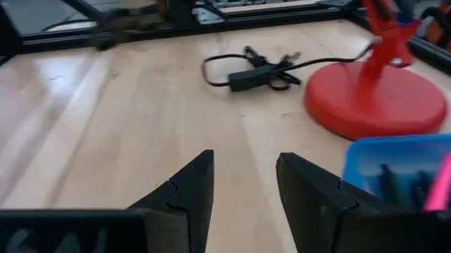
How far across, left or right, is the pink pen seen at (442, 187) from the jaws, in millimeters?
Relative to the jaws, the side-to-side position of the pink pen seen at (442, 187) is 157 millimeters to the right.
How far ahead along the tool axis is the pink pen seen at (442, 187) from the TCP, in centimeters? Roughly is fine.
Depth-wise, along the approach, the pink pen seen at (442, 187) lies in front of the fingers by 6 centimeters.
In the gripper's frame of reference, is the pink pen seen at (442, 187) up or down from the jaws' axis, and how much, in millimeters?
In gripper coordinates, the vertical correction needed to align with the pink pen seen at (442, 187) is 60 millimeters down.
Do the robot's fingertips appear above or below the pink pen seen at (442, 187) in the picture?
The robot's fingertips appear above the pink pen seen at (442, 187) in the picture.
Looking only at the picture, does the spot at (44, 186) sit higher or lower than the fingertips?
In the picture, the spot at (44, 186) appears lower than the fingertips.
